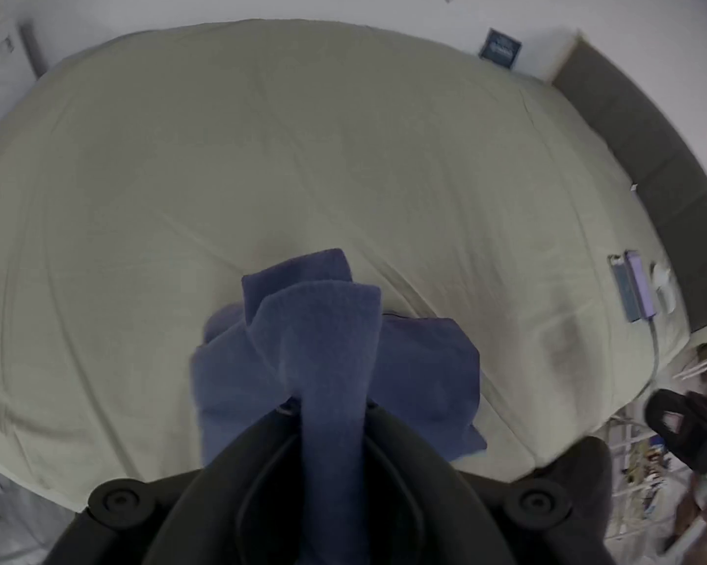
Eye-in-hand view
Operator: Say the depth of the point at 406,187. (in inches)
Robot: That's 12.8 inches.
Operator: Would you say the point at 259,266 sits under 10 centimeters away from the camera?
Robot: Nope.
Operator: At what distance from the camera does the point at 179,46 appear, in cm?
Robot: 42.5 centimeters, roughly.
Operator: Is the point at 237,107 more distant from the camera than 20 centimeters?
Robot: Yep.
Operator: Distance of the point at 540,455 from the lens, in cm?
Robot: 23.5 centimeters from the camera.
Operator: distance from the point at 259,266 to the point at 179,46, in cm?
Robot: They're about 67.9 centimeters apart.
